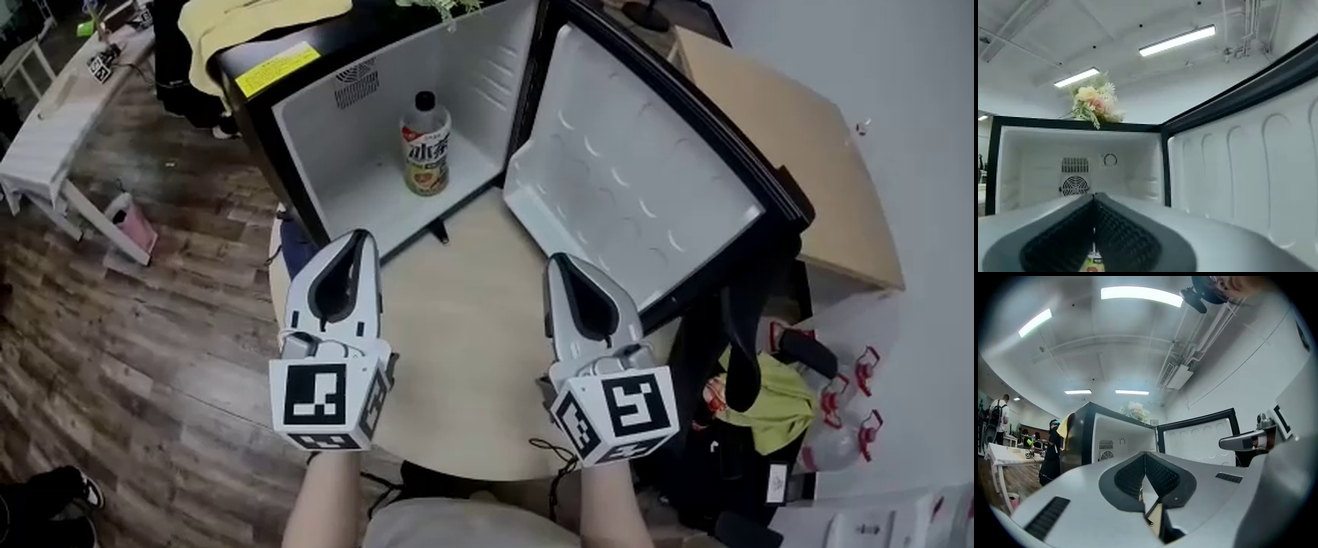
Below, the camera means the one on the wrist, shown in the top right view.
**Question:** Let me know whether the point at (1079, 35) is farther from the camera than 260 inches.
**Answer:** No

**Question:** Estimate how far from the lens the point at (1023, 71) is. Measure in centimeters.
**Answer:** Approx. 352.8 centimeters

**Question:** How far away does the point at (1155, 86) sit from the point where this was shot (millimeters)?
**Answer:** Approx. 4337 millimeters

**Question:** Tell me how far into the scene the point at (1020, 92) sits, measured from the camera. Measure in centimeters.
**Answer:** Approx. 358.6 centimeters

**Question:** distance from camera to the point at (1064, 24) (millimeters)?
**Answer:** Approx. 2439 millimeters

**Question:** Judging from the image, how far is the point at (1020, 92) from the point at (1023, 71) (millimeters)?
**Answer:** Approx. 580 millimeters

